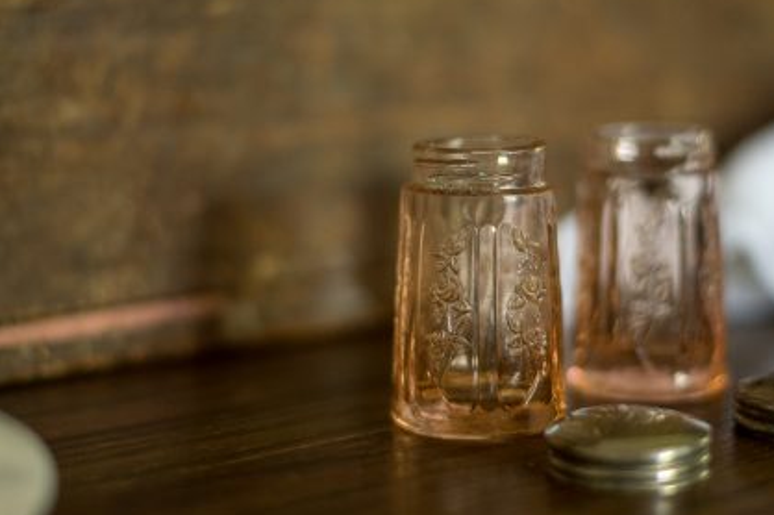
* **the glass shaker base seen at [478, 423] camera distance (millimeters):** 507
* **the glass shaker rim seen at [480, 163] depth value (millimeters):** 514
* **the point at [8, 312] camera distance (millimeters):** 556
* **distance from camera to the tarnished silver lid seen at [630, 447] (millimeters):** 465
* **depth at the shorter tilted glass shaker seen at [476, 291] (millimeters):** 511
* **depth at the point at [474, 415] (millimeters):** 508
